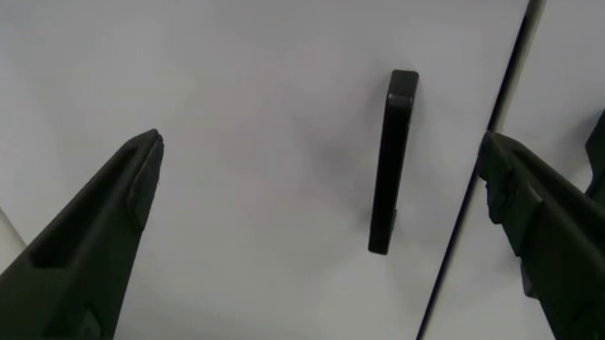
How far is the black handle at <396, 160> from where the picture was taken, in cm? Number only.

18.2

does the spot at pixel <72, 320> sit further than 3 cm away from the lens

Yep.

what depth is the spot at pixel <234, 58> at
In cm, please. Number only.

20.4

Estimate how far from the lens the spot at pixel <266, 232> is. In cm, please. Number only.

29.0

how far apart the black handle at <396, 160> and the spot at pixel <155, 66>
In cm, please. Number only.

13.9

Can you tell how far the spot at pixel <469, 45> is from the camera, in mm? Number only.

166

